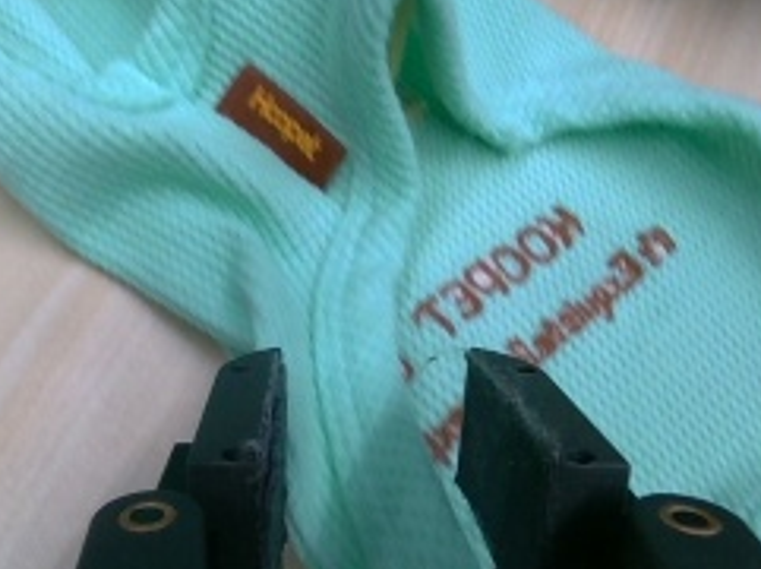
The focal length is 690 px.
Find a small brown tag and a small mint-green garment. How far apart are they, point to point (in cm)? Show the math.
Small brown tag: pixel (257, 102), depth ≈ 14.5 cm
Small mint-green garment: pixel (579, 216), depth ≈ 15.5 cm
Offset in the image plane ≈ 7.5 cm
Depth offset = 15.5 − 14.5 = 1.0 cm
Straight-line distance = √(offset in the image plane² + depth offset²) = √(7.5² + 1.0²) = 7.6 cm
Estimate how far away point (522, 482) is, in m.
0.079
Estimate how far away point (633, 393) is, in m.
0.140
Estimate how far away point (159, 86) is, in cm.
14.5
